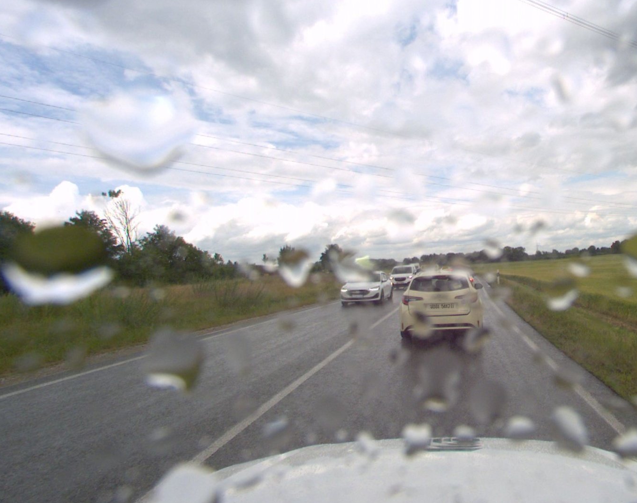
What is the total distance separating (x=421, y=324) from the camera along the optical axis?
857 cm

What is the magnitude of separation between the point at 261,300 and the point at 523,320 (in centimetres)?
1469

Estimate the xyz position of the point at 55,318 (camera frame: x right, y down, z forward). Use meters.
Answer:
(-7.94, 2.15, 17.29)

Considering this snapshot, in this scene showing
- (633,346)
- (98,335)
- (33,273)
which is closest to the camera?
(633,346)

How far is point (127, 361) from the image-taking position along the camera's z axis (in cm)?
915

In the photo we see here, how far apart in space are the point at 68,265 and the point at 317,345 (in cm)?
7020

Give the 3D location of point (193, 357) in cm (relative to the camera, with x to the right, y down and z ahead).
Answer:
(-208, 191, 908)

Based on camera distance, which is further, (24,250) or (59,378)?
(24,250)

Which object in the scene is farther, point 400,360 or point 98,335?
point 98,335

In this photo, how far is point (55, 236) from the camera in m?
89.0

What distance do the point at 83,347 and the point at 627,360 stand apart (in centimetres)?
1183

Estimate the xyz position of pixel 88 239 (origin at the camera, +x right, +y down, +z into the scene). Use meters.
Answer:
(-35.30, -1.79, 87.09)

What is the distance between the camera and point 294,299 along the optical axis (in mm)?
27130

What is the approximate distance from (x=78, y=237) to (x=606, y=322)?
3458 inches

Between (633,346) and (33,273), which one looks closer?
(633,346)

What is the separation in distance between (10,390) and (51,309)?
13.8m

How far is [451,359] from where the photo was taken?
7259mm

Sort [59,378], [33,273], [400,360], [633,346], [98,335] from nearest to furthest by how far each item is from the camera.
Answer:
[633,346] < [59,378] < [400,360] < [98,335] < [33,273]

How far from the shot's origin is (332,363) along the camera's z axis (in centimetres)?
751

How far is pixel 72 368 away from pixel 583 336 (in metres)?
9.28

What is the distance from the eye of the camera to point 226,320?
1708 cm

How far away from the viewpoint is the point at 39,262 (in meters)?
69.7

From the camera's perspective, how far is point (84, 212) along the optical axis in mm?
89708
